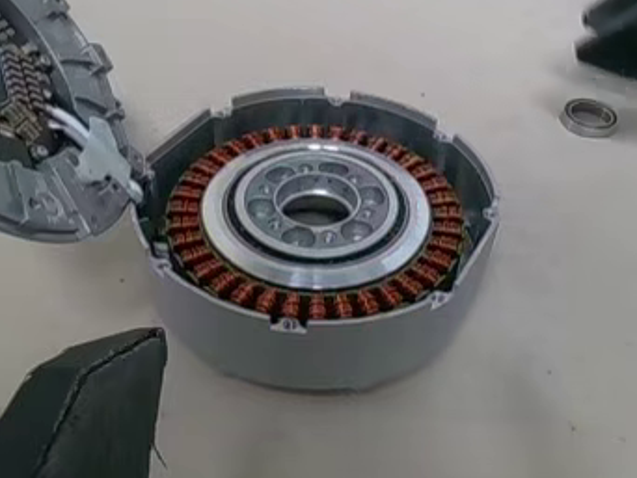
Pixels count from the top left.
From where the camera sits, does the surface at (107, 103) lie nearer than the surface at (349, 66)? (yes/no)
Answer:
yes
Give the depth of the surface at (328, 138) relative to the camera. Give it in millimetres.
Answer:
201 mm or so.
how far away is the surface at (328, 138) from the surface at (69, 326)
Give it in millimetres.
Answer:
83 mm or so.
